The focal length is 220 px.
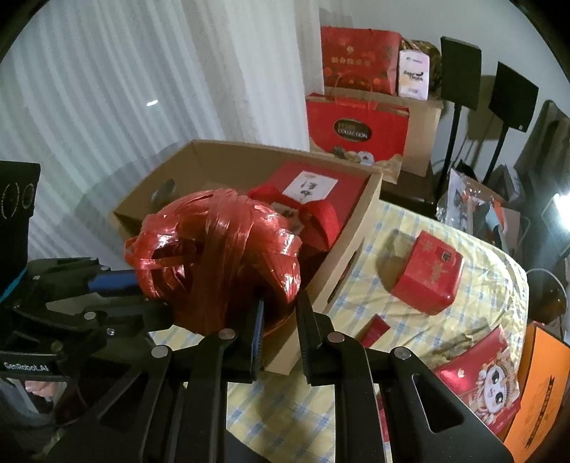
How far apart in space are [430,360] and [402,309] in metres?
0.08

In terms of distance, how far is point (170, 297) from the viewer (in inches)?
4.16

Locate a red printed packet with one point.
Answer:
(480,384)

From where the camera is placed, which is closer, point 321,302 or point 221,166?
point 321,302

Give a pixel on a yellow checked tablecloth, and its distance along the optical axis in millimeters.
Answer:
(409, 320), 229 millimeters

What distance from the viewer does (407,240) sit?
30.0cm

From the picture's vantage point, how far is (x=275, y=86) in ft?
1.29

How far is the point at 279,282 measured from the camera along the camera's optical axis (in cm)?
10.5

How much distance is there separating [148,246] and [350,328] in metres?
0.24

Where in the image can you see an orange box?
(541,391)

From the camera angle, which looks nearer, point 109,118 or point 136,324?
point 136,324

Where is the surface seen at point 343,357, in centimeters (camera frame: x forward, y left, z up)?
(6.5, -2.2, -4.2)

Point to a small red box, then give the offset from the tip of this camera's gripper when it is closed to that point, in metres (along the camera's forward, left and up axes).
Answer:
(427, 274), offset (0.072, -0.164, -0.006)

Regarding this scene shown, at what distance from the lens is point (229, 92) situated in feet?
1.13

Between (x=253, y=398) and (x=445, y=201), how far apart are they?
0.63m

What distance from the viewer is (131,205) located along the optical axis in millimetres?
351

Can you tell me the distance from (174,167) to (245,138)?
0.536ft

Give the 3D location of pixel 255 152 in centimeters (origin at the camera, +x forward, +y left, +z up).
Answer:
(32.9, 3.8, 13.3)

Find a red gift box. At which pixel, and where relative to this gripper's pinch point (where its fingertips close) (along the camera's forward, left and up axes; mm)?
[314, 185], offset (123, -39, 96)

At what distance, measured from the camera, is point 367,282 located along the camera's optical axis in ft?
0.90

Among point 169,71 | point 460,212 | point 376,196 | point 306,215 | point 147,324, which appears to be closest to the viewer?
point 147,324

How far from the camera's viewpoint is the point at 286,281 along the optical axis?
0.353 feet

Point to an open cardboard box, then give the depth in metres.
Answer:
[356, 234], 0.194 metres
